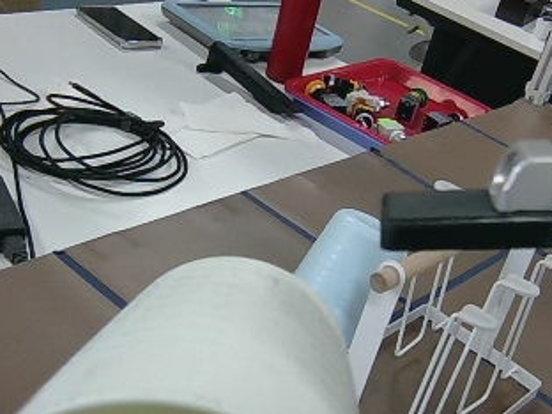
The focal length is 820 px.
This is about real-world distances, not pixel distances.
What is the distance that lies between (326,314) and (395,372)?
1.776ft

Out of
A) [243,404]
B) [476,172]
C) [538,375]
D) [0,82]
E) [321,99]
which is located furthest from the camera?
[321,99]

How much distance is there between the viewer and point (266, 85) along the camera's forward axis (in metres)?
1.301

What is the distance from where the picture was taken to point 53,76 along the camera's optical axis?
122.1 cm

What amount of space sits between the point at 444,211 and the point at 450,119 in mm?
1196

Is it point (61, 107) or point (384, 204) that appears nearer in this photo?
point (384, 204)

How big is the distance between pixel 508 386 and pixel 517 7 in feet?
4.751

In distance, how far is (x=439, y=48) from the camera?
81.26 inches

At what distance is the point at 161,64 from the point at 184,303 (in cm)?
123.6

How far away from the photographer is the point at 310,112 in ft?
4.194

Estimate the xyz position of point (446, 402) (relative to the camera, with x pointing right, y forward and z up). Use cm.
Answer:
(14.4, 68.3, -16.6)

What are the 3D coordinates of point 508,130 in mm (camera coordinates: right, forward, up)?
(360, 1255, 119)

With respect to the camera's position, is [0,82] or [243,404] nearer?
[243,404]

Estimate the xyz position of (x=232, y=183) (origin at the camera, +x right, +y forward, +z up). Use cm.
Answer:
(-5.6, 107.6, 3.1)

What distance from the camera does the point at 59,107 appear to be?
111.9 centimetres

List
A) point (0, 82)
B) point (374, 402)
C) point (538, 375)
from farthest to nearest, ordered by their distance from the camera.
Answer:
1. point (0, 82)
2. point (538, 375)
3. point (374, 402)

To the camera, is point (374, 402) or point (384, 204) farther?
point (374, 402)

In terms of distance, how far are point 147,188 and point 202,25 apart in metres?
0.545

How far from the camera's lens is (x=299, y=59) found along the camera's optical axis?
1359mm

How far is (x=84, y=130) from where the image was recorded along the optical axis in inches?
43.33

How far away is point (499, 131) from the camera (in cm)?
123.8

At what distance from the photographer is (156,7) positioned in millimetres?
1569
